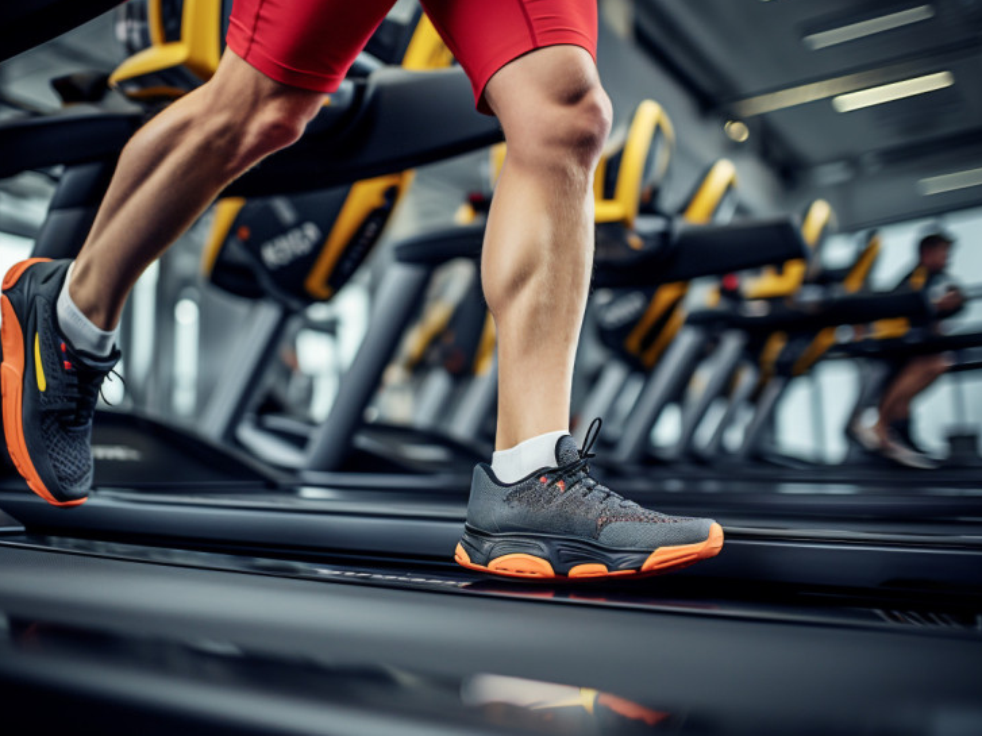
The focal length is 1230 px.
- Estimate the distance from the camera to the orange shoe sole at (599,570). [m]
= 1.30
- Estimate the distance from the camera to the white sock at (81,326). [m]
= 1.54
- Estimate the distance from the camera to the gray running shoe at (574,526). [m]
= 1.32
